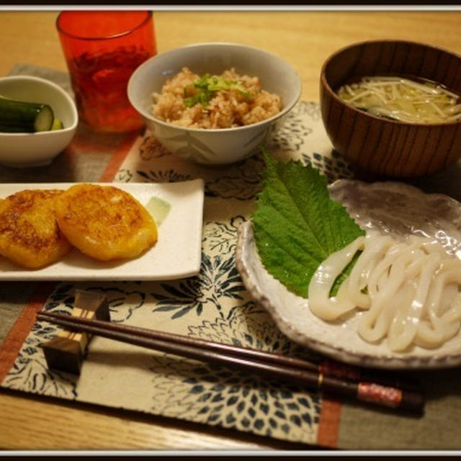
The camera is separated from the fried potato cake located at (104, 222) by 48.7 cm.
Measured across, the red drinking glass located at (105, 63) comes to 6.5 cm.
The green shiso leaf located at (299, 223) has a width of 8.3 cm.
